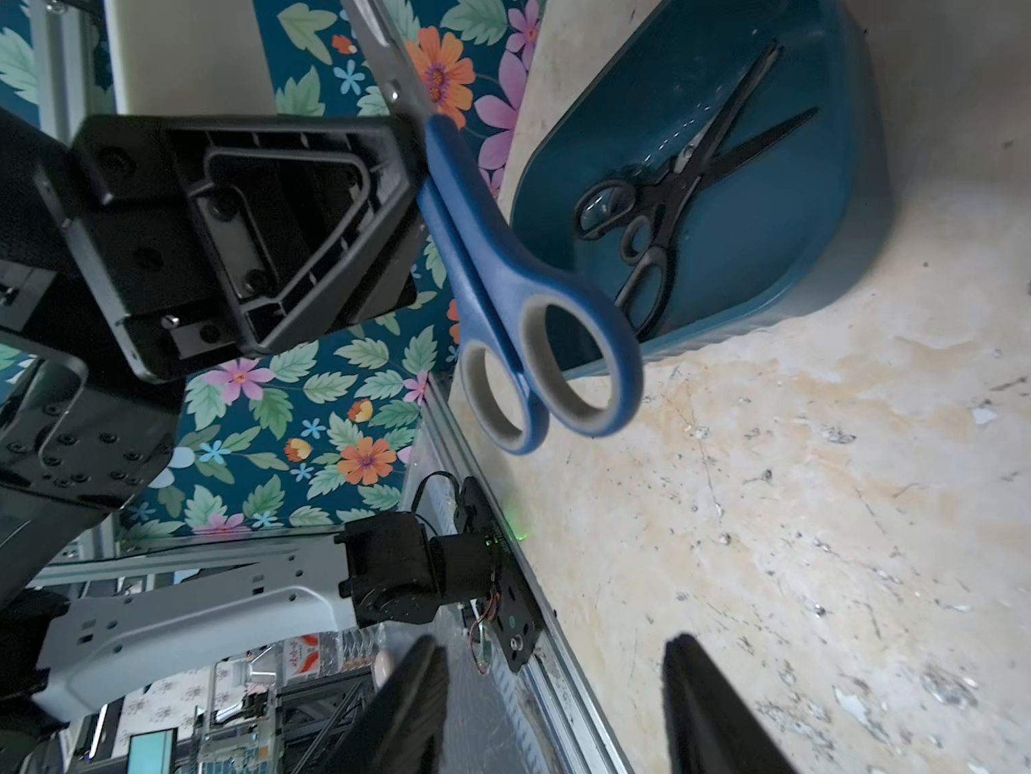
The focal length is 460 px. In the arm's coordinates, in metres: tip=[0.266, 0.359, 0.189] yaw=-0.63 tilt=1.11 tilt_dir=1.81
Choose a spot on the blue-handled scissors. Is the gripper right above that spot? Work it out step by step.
Blue-handled scissors: pixel (524, 311)
Where the gripper would land: (896, 572)
Offset right in the image ≈ 0.010 m (as if seen from straight overhead; perspective puts the point's pixel left of the landing spot)
Offset up in the image ≈ 0.066 m
Image right, in the arm's axes = (cos(yaw), sin(yaw)) = (cos(-0.63), sin(-0.63)) = (0.808, -0.589)
Image up, in the arm's axes = (-sin(yaw), cos(yaw)) = (0.589, 0.808)
Move = offset right × image right + offset up × image up = 0.010 × (0.808, -0.589) + 0.066 × (0.589, 0.808) = (0.047, 0.047) m
New position = tip + move = (0.266, 0.359) + (0.047, 0.047) = (0.313, 0.406) m
Length of the move = √(0.047² + 0.047²) = 0.066 m
Lined up (within 0.02 m)? 0.066 ≥ 0.02, so no
